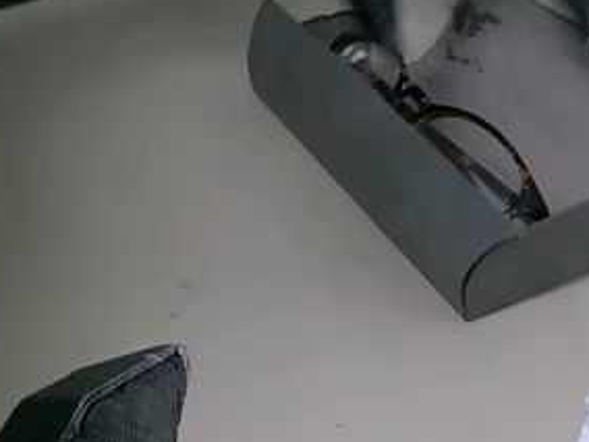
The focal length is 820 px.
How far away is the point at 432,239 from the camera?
24.6cm

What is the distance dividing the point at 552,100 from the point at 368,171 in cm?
8.9

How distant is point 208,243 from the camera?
265 mm

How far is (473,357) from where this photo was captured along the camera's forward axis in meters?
0.227

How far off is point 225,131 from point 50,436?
9.94 inches

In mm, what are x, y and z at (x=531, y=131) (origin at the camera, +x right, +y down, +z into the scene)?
(91, -34, 312)

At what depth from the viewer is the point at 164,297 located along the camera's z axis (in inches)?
9.59

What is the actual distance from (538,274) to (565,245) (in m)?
0.012

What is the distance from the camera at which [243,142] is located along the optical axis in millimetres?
314

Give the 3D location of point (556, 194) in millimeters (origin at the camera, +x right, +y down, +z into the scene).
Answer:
(94, -10, 288)

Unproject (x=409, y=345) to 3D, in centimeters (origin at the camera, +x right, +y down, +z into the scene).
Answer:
(3.3, 3.5, 23.0)

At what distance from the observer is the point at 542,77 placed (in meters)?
0.315

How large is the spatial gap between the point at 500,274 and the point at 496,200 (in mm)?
55

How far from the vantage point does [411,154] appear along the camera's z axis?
255 mm

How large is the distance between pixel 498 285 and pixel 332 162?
0.260 ft

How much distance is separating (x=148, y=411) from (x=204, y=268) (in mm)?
166

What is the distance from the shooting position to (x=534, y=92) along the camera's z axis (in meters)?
0.316

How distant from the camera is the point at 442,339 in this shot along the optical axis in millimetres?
233
